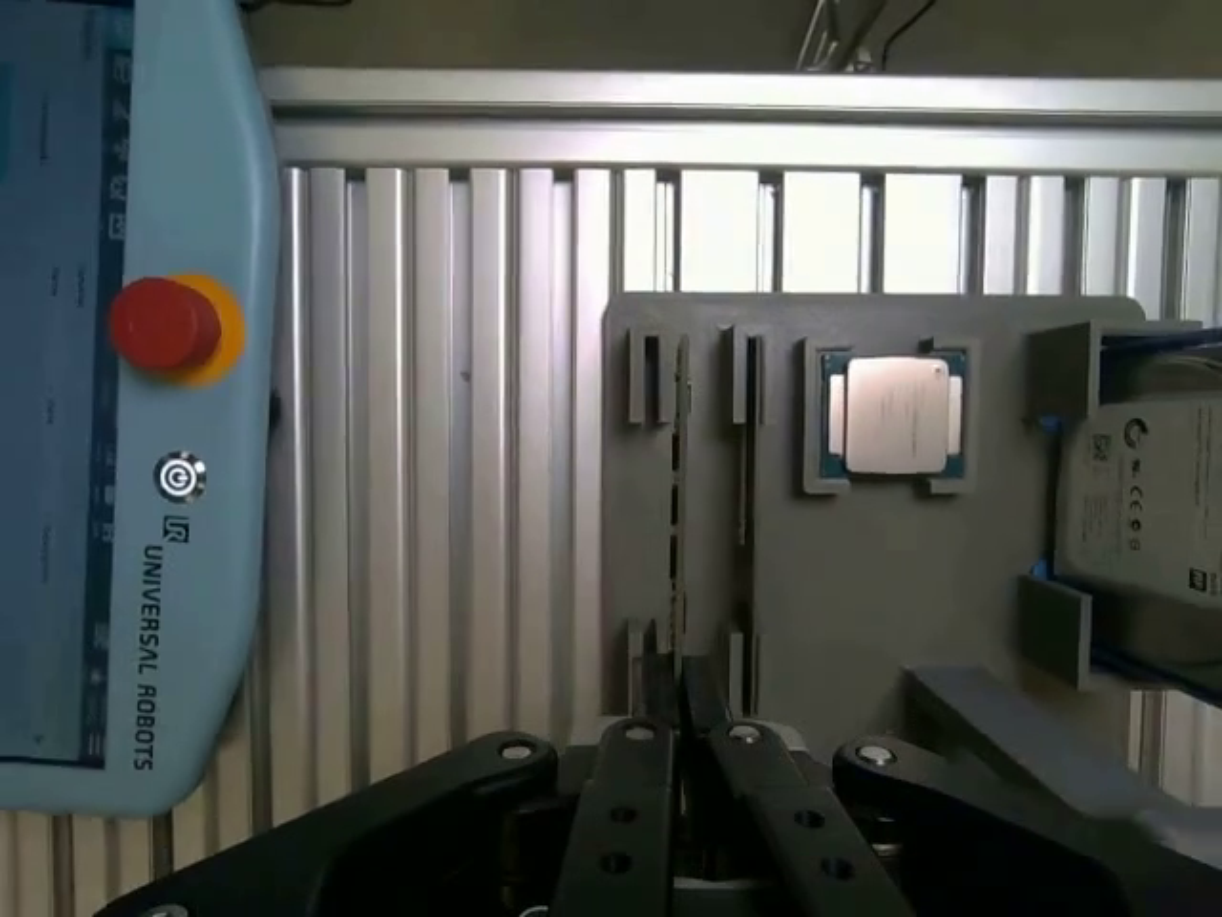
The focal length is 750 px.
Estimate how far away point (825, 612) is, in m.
0.29
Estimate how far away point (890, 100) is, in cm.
28.8
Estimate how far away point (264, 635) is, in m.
0.30
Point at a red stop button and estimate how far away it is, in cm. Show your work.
Position in the image: (163, 323)
Edge pixels: (165, 279), (165, 371)
Apparent size = 371 - 279 = 92 px
Real size ≈ 2.8 cm
Depth = focal length × real size / apparent size = 750 × 2.8 / 92 = 22.8 cm
